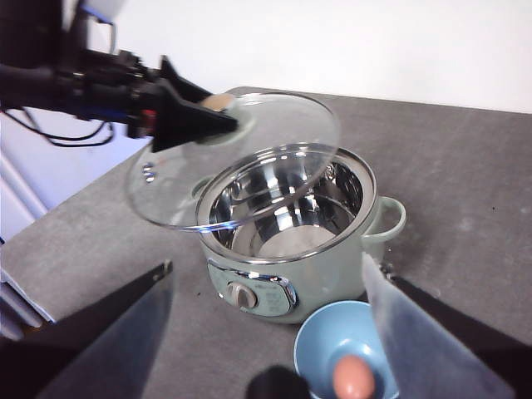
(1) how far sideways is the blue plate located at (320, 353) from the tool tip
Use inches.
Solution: 2.2 in right or so.
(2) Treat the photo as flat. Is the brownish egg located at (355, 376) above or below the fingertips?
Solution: In the photo, the brownish egg located at (355, 376) is below the fingertips.
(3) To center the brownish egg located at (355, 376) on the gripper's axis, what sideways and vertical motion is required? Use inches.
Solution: The gripper should go 3.3 in right and 9.3 in down.
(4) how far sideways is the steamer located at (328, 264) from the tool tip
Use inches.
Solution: 2.4 in right or so.
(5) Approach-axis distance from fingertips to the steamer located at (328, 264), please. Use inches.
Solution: Approximately 9.3 in.
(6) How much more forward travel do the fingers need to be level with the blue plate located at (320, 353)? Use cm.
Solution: Around 21.8 cm forward.
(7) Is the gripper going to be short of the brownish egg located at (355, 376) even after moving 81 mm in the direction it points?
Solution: Yes.
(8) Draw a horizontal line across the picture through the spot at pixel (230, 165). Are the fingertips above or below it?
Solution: In the picture, the fingertips are below the spot at pixel (230, 165).
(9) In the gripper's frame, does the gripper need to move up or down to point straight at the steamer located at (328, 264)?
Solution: To aim directly at the steamer located at (328, 264), the end effector must shift, in its own frame, down.
